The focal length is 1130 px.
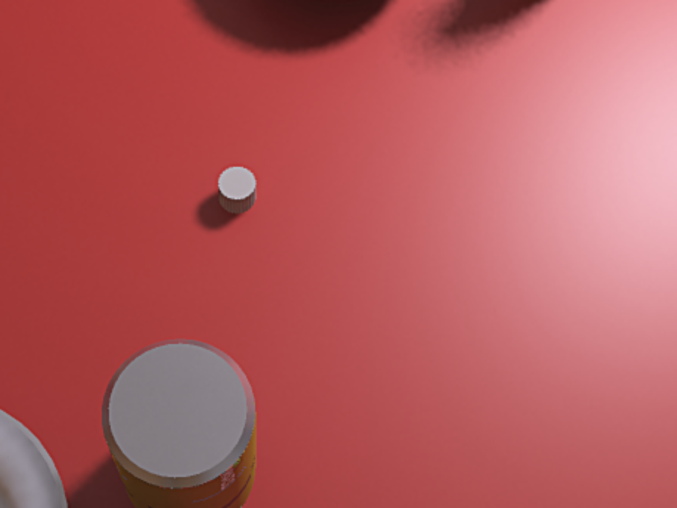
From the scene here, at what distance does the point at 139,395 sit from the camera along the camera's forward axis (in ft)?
1.762

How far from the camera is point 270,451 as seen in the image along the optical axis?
64.3 cm

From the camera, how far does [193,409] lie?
1.758 ft

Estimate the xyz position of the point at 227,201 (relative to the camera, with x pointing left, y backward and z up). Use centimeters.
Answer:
(6.8, -69.4, 3.2)

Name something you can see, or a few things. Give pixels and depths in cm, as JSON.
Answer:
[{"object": "cap", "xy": [236, 189], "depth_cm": 69.2}, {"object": "can", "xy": [182, 434], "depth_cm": 53.0}]

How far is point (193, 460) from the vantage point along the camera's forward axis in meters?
0.526

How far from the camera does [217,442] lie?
0.530m

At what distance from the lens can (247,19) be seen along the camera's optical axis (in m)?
0.771

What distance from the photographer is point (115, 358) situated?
2.164ft

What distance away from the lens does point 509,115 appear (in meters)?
0.750
